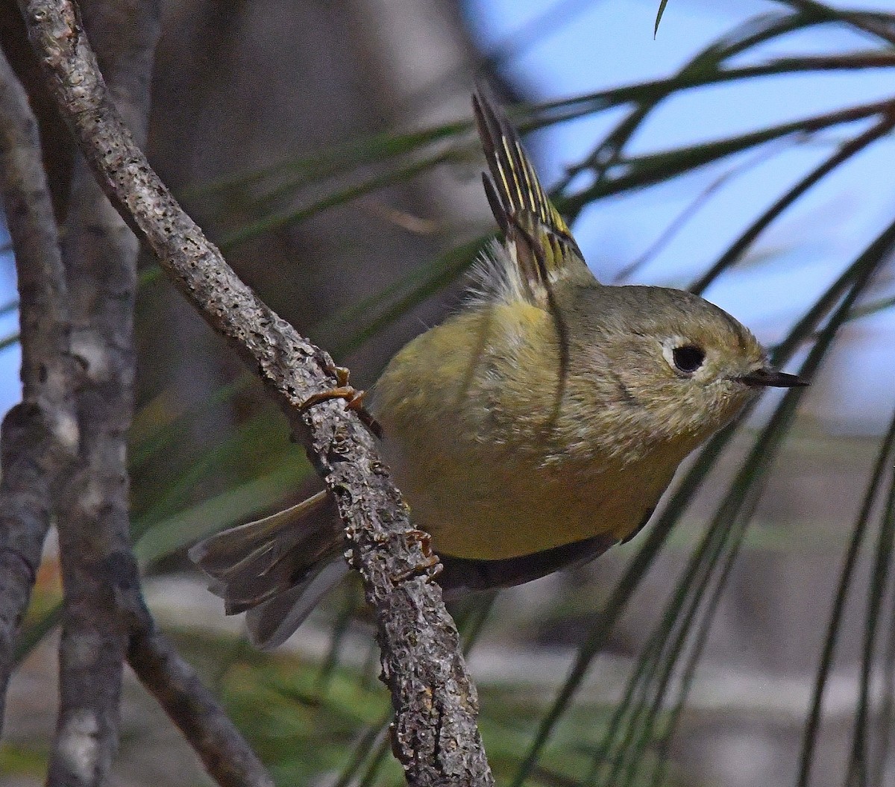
Which would the camera see as farther away: the surface at <7, 112> or the olive-green bird at <517, 417>?
=> the olive-green bird at <517, 417>
What's the camera's distance to the surface at <71, 104>?
=> 16.1 cm
Please determine whether the surface at <10, 609> is closer to the camera than the surface at <509, 377>. (yes/no)
=> yes
